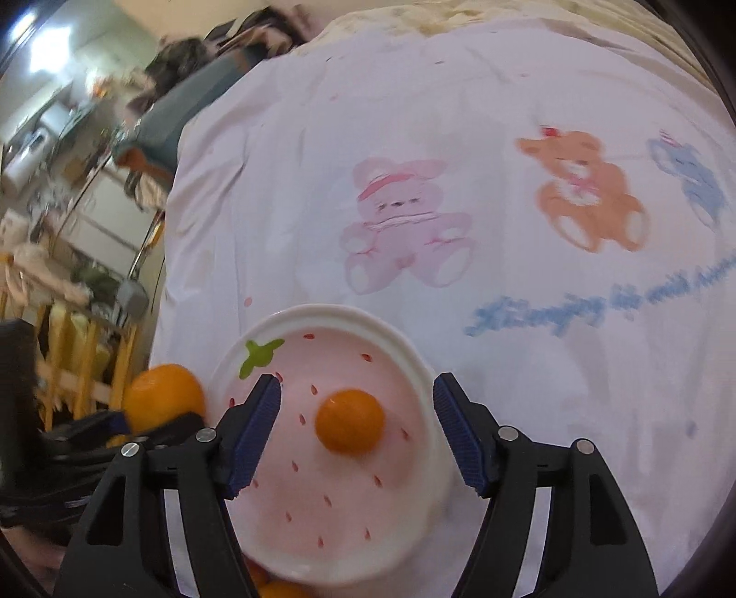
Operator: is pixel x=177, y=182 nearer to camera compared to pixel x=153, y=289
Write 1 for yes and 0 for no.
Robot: 1
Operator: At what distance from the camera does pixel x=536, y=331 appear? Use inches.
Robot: Approximately 6in.
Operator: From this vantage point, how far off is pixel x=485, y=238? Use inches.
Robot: Approximately 7in.
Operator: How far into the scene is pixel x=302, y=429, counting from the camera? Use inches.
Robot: Approximately 8in.
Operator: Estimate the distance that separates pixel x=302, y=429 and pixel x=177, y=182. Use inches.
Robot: Approximately 16in.
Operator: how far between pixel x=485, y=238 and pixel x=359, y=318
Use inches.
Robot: Approximately 4in.
